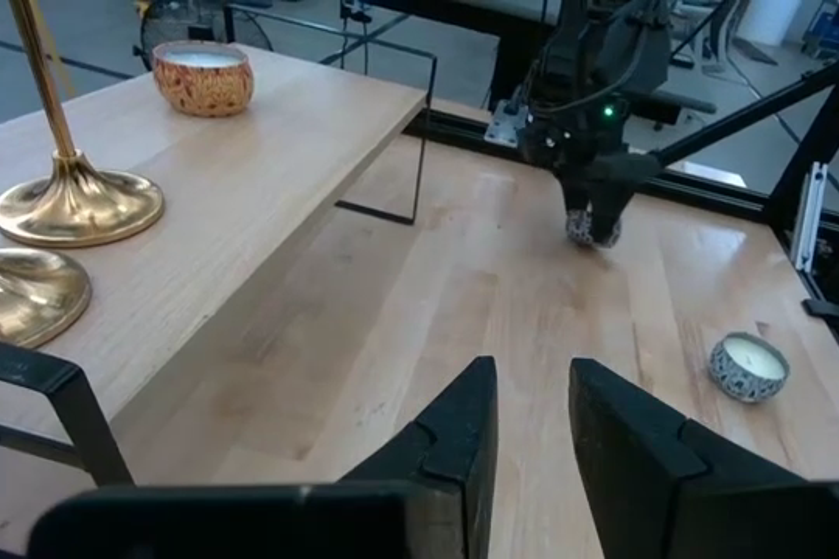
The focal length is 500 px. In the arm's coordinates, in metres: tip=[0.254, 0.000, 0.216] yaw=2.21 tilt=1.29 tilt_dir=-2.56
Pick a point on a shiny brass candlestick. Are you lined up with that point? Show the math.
Shiny brass candlestick: pixel (86, 207)
Going straight down, the gripper lands: below the picture
Offset right in the picture ≈ -0.187 m
Offset up in the picture ≈ 0.131 m
Picture right, in the arm's axes = (cos(yaw), sin(yaw)) = (cos(2.21), sin(2.21)) = (-0.597, 0.803)
Picture up, in the arm's axes = (-sin(yaw), cos(yaw)) = (-0.803, -0.597)
Move = offset right * picture right + offset up * picture up = -0.187 * (-0.597, 0.803) + 0.131 * (-0.803, -0.597) = (0.006, -0.228) m
Goal = tip + move = (0.254, 0.000) + (0.006, -0.228) = (0.260, -0.228) m
Length of the move = sqrt(0.006^2 + (-0.228)^2) = 0.228 m
Lined up (within 0.02 m)? 0.228 >= 0.02, so no
